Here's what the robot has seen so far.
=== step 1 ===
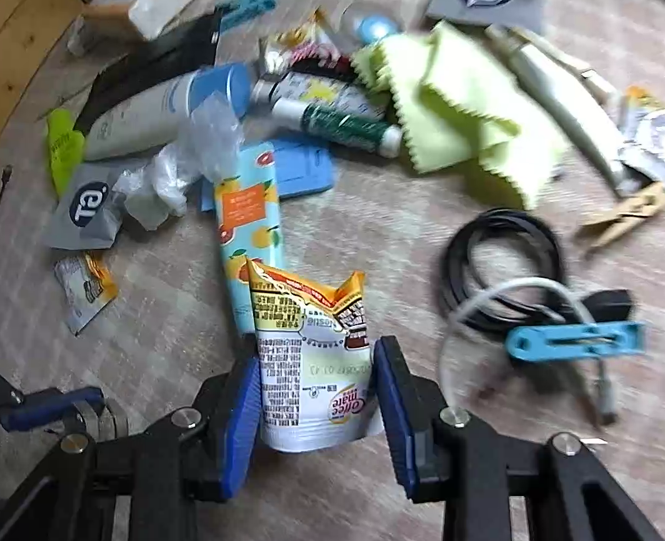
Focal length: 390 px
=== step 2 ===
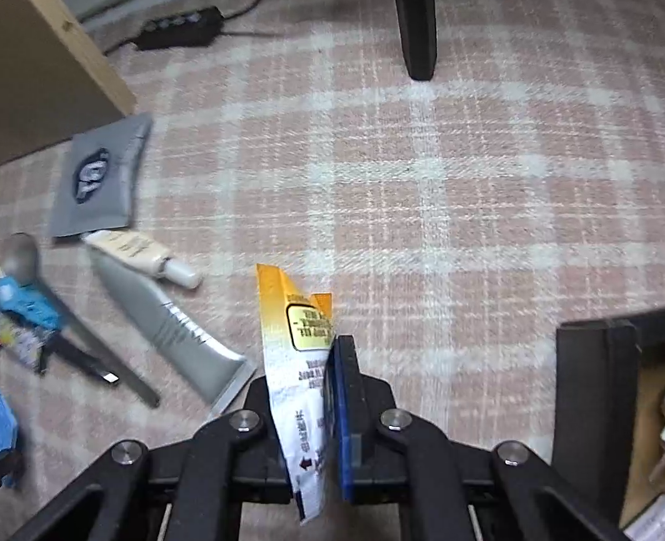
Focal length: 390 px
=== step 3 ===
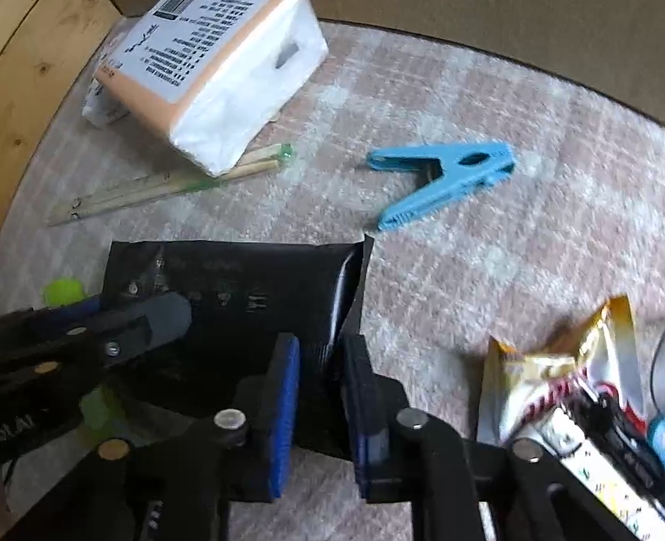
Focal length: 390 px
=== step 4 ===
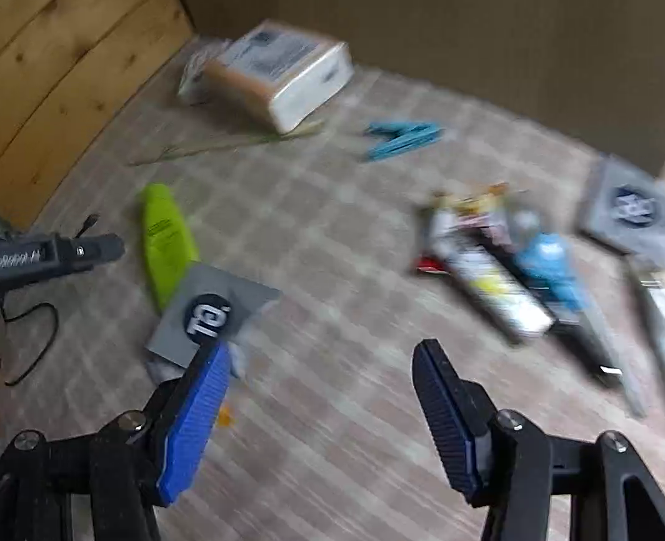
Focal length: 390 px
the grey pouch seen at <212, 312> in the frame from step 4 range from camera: 23.5 centimetres.
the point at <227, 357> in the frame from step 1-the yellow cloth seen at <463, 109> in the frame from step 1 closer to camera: The yellow cloth seen at <463, 109> in the frame from step 1.
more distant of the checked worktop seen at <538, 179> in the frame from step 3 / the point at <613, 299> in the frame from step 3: The checked worktop seen at <538, 179> in the frame from step 3.
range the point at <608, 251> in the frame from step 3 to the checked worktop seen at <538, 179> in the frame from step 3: 3.6 centimetres.
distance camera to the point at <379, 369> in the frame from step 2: 16.1 centimetres.
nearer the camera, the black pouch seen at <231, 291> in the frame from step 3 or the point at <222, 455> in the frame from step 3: The point at <222, 455> in the frame from step 3.
